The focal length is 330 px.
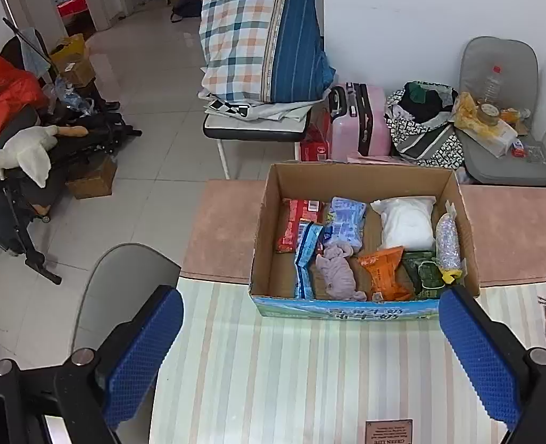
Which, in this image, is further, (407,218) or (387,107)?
(387,107)

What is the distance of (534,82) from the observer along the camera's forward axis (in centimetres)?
93.9

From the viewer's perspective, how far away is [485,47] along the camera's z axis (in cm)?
93.7

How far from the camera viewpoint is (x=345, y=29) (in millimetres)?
1059

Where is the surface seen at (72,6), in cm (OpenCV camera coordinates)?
(-318.0, -309.8, 342.7)

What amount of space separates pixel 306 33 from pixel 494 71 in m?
0.769

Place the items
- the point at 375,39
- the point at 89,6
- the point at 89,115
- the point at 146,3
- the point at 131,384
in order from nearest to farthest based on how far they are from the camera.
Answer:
1. the point at 131,384
2. the point at 375,39
3. the point at 89,115
4. the point at 89,6
5. the point at 146,3

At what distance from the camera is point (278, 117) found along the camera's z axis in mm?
1197

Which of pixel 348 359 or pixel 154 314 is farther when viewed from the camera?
pixel 348 359

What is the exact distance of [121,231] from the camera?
1556 millimetres

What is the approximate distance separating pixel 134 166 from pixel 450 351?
1.839 metres

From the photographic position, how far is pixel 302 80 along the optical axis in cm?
112.3

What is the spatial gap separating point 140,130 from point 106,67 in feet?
4.831

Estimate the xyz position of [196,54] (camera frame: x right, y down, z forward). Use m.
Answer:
(-0.704, -1.438, 2.539)

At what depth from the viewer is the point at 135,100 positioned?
7.340 feet

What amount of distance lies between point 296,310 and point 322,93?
96.3 cm

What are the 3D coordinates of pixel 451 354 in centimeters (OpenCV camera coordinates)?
(28.4, 22.6, 44.8)

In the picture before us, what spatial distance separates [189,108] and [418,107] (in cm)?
149.4

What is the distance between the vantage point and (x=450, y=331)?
9.8 cm

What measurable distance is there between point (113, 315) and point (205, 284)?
18.0 cm

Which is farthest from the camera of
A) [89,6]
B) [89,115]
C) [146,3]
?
[146,3]

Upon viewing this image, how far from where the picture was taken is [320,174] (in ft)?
1.885

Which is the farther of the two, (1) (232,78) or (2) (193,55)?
(2) (193,55)
